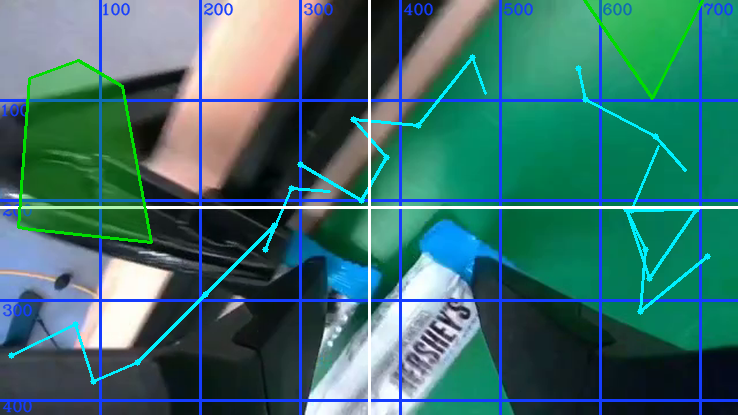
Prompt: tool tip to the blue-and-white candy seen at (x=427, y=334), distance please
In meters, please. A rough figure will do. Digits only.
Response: 0.02

